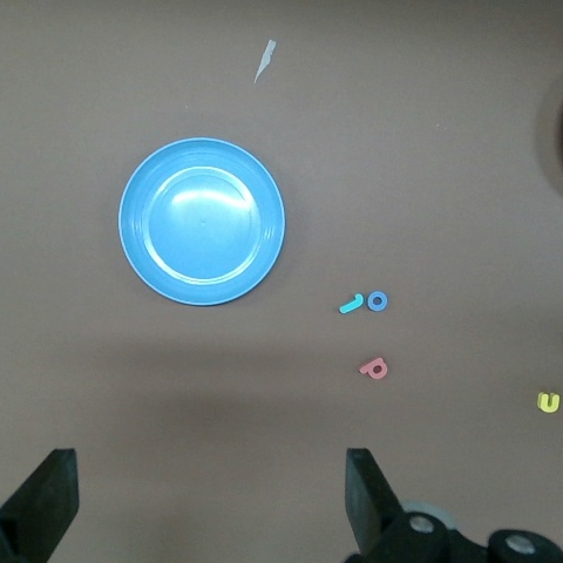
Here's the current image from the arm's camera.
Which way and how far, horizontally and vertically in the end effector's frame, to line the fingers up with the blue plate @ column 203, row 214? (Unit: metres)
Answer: 0.037 m left / 0.116 m up
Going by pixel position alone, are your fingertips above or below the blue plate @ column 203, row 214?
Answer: Below
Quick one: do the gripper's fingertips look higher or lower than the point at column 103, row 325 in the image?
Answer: Lower
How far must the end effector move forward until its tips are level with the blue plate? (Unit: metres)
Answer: Approx. 0.404 m
